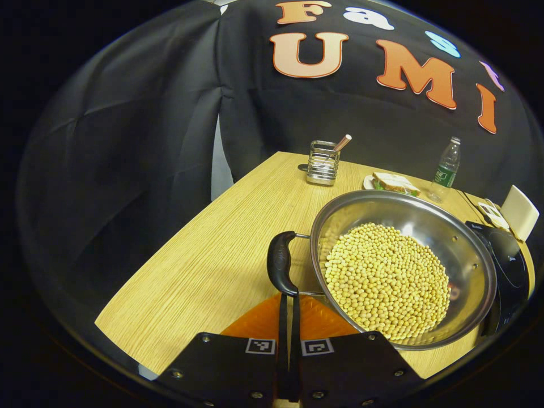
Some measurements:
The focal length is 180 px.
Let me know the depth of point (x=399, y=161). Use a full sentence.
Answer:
From the viewpoint of this photo, point (x=399, y=161) is 60.3 cm away.
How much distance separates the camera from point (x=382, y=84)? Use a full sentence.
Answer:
The camera is separated from point (x=382, y=84) by 44.5 cm.
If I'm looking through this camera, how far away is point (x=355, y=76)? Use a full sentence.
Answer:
The image puts point (x=355, y=76) at a depth of 47.4 cm.
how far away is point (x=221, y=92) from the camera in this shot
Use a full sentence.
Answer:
The camera's distance to point (x=221, y=92) comes out to 61.8 cm.
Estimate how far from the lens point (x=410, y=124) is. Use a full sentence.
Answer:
Judging by eye, point (x=410, y=124) is 49.3 cm from the camera.
